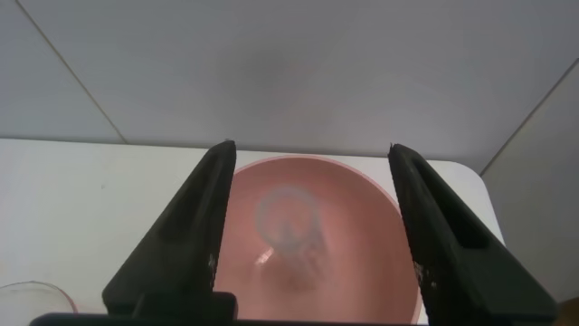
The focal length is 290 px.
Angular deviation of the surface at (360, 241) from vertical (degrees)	31
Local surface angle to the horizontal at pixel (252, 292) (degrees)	33
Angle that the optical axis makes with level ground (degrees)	53
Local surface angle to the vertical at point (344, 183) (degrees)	19
